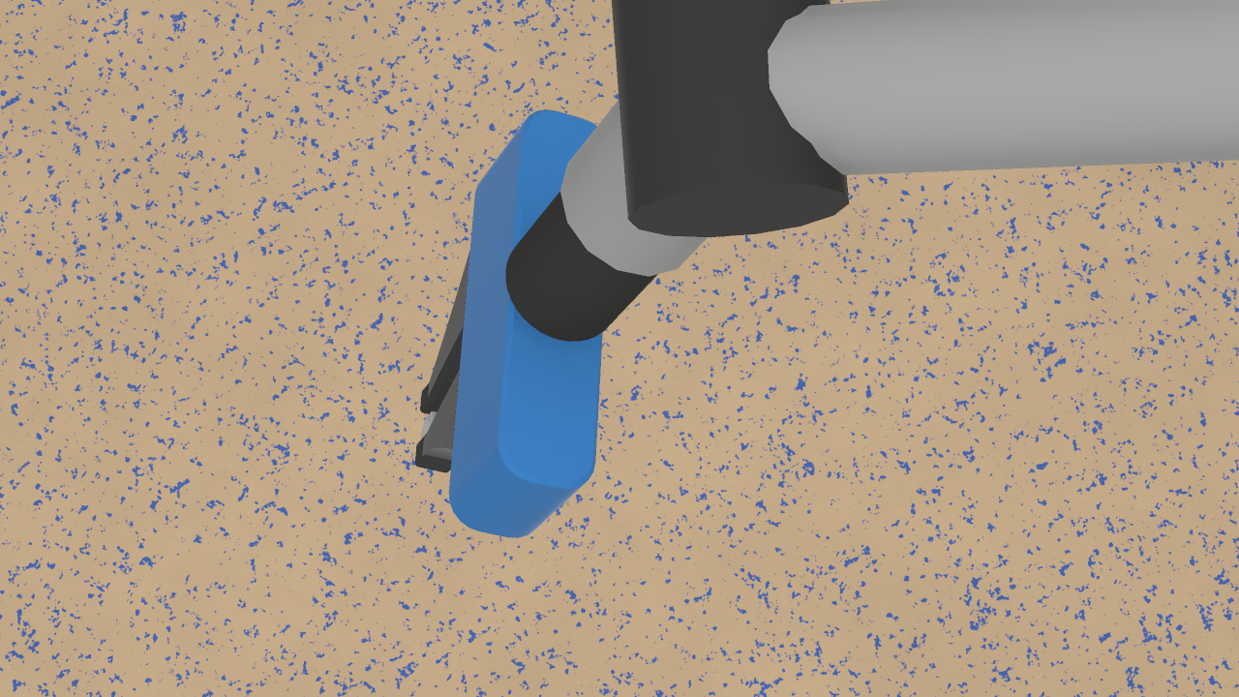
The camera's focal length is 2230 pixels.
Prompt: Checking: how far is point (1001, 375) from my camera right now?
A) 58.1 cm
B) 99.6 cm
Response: B

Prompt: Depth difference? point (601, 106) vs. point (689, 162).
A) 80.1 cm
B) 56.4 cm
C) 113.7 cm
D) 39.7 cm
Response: D

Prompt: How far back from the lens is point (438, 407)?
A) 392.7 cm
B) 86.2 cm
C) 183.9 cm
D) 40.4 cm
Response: B

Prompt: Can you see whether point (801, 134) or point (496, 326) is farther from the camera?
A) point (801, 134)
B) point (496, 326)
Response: B

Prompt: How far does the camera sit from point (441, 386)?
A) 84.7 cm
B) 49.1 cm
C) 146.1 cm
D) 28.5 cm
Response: A

